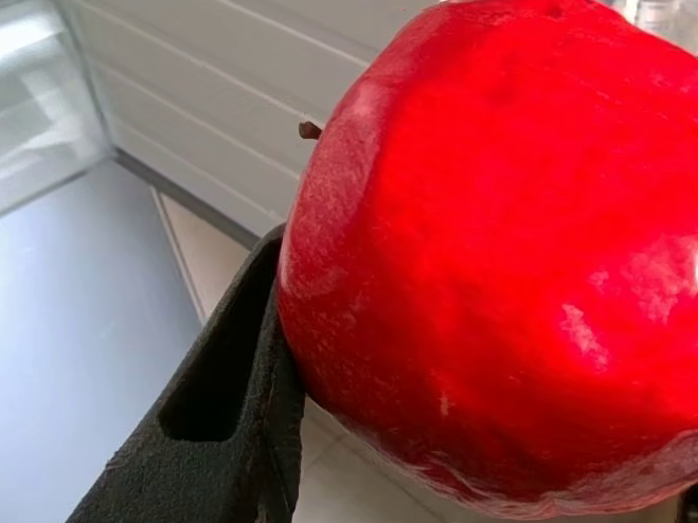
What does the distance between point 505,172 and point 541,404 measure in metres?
0.025

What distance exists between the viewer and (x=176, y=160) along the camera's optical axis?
1.761 ft

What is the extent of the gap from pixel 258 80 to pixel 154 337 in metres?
0.651

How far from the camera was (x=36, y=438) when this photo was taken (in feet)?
3.002

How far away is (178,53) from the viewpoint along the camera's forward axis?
0.445m

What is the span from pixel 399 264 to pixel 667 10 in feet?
2.197

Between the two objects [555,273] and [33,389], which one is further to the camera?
[33,389]

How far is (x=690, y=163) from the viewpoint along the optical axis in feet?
0.232

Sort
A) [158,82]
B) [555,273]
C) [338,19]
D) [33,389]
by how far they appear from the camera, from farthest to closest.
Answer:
[33,389] → [158,82] → [338,19] → [555,273]

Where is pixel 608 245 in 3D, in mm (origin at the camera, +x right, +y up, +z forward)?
(27, 2, 66)

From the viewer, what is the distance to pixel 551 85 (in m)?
0.076

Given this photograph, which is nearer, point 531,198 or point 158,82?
point 531,198

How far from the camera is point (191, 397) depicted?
0.091 metres

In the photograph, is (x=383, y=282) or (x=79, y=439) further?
(x=79, y=439)

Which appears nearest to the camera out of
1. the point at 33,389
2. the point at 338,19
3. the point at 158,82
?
the point at 338,19

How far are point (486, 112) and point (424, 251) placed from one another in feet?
0.058

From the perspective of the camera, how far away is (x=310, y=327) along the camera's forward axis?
8.6 centimetres

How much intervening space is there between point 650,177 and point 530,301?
0.020 meters

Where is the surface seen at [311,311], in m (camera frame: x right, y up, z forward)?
(-0.004, -0.006, 0.085)

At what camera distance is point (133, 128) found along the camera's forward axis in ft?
1.824

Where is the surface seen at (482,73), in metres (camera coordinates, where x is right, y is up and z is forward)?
(0.016, 0.022, 0.078)

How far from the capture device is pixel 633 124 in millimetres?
73

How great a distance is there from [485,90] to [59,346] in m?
0.883
